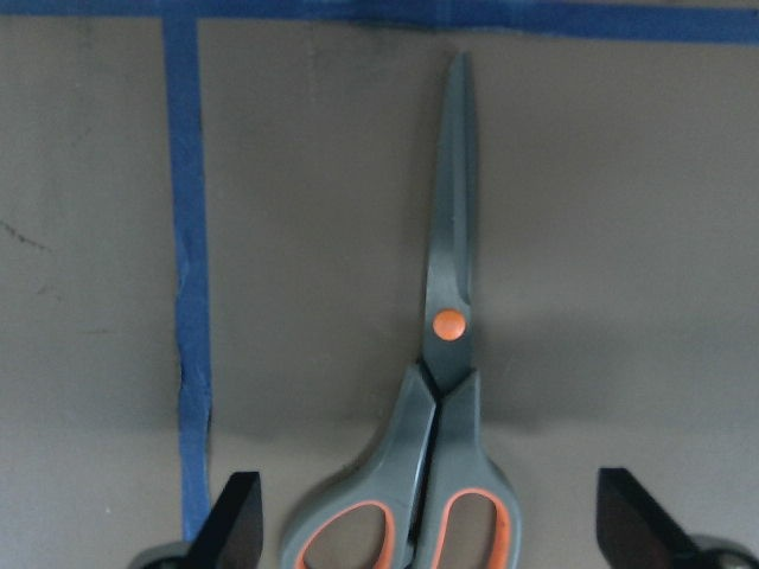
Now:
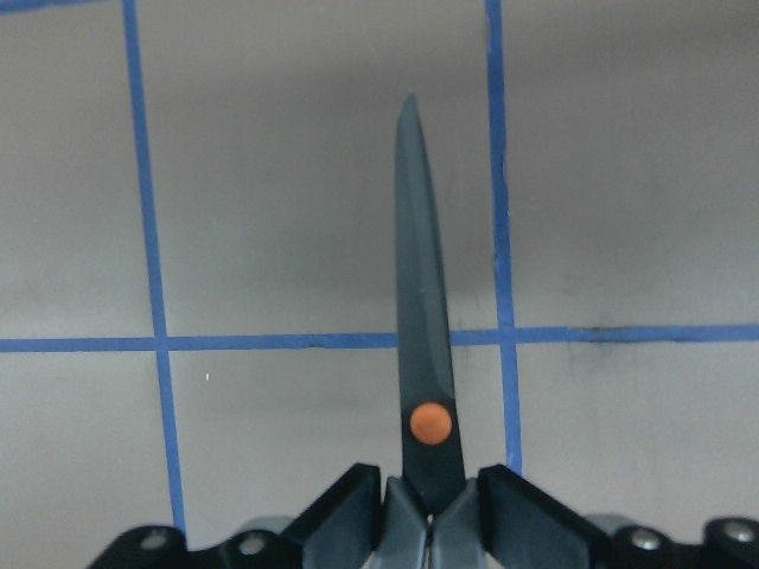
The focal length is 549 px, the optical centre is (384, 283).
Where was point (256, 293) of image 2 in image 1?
out of view
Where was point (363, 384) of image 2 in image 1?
out of view
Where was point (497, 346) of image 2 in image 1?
[157, 26]
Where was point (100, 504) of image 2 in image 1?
out of view
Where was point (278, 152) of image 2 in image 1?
out of view
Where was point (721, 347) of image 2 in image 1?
[608, 55]
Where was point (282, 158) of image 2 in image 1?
out of view
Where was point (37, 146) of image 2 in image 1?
out of view
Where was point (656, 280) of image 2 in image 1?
out of view
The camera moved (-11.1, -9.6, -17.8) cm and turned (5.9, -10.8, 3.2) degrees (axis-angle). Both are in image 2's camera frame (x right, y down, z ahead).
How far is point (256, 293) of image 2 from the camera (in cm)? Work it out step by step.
Same point in image 1: out of view, so can't triangulate
Depth by eye: about 37.7 cm
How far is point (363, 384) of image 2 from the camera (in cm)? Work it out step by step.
Same point in image 1: out of view, so can't triangulate
Depth by eye: about 37.1 cm
